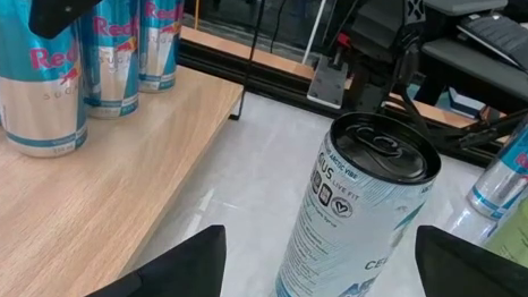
What is the depth value of the white-and-blue can at (31, 64)? (in millimetres) Answer in JSON.
Answer: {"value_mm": 216}
How far do the fingertips need to slide left or right to match up with the white-and-blue can at (31, 64)? (in millimetres) Answer in JSON. Positive means right.
Answer: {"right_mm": -162}
image from the wrist: is it up or down to get on the white-and-blue can at (31, 64)
Answer in JSON.
Answer: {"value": "up"}
